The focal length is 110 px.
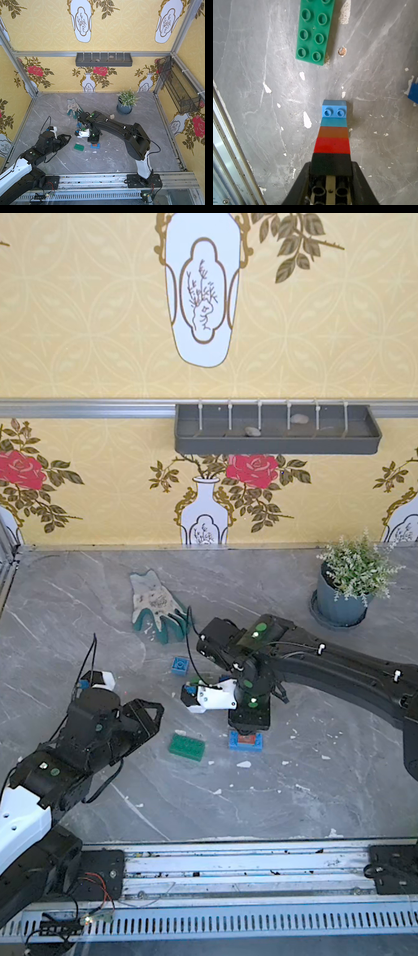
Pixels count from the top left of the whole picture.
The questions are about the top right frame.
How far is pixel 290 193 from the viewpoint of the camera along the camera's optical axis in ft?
0.216

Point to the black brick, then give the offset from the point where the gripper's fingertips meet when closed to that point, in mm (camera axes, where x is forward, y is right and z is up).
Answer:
(331,157), offset (-5, 1, 11)

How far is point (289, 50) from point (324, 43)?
49mm

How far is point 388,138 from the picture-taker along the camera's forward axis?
0.522ft

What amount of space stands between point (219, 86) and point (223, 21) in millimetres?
78

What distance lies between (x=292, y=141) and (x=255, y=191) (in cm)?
15.6

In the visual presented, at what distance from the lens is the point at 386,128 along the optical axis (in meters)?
0.154

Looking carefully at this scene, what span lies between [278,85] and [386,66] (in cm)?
13.7

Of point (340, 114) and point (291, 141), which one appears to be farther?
point (291, 141)

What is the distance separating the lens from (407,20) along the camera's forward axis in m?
0.108

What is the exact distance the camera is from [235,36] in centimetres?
14.8

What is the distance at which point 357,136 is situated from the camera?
0.167m

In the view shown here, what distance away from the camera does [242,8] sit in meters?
0.136

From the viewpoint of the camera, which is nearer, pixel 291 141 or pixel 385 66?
pixel 385 66

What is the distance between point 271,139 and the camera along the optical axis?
19.7 cm

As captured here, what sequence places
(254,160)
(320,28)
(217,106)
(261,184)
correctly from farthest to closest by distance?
(261,184) → (254,160) → (217,106) → (320,28)

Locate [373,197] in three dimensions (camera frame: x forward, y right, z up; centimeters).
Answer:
(5.8, 3.1, -4.7)

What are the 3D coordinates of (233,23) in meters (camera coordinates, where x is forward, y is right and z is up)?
(0.143, -0.092, 0.083)
